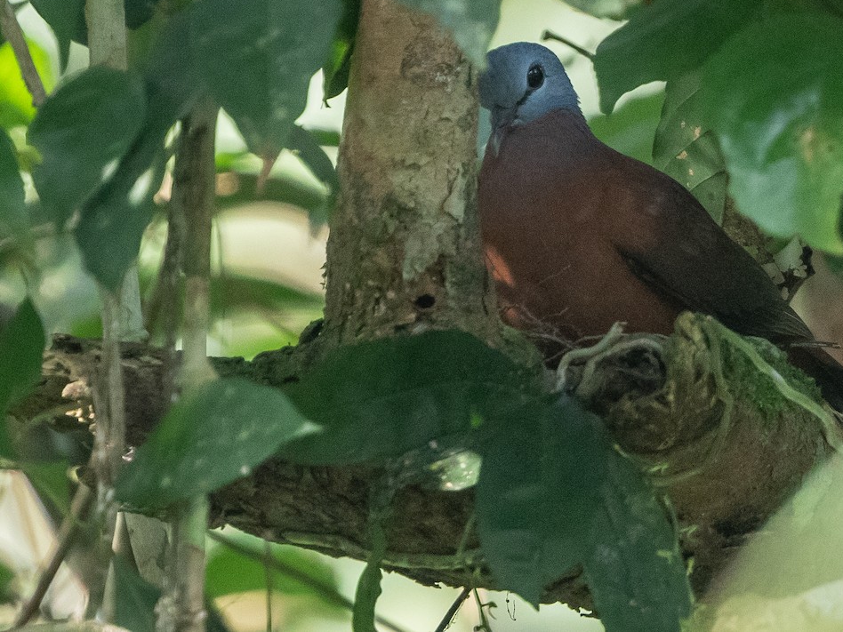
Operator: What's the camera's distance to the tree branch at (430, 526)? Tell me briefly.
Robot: Around 1057 millimeters.
